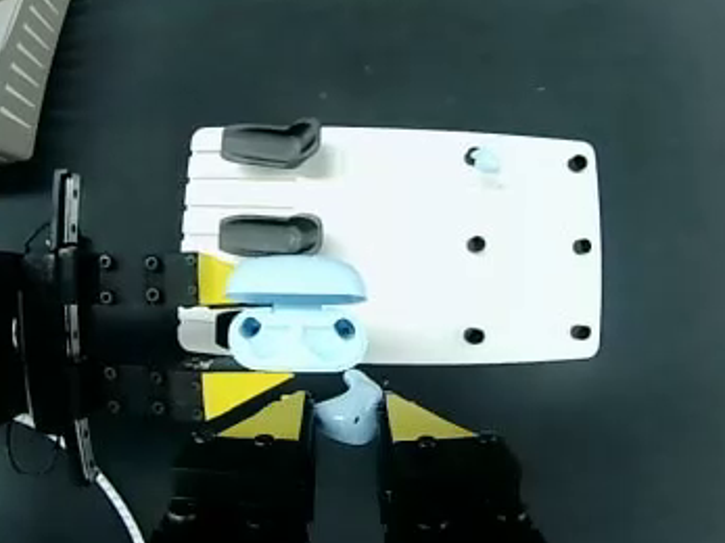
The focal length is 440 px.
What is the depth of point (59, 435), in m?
0.148
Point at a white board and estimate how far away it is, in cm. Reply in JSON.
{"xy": [402, 201], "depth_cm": 29.2}
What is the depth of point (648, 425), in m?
0.272
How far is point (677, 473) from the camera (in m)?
0.264
